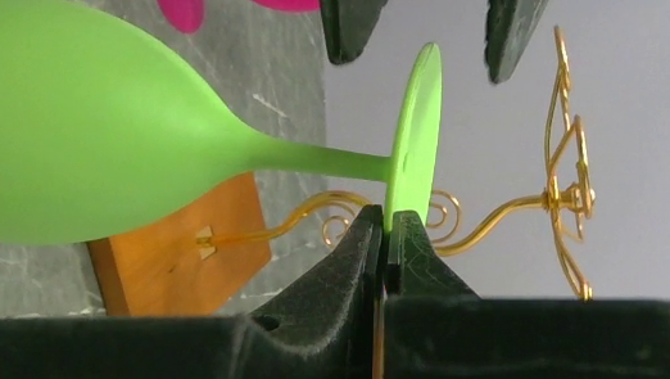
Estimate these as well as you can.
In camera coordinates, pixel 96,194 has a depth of 16.1 cm.
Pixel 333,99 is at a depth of 87.6 cm.
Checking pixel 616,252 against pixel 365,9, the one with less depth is pixel 365,9.
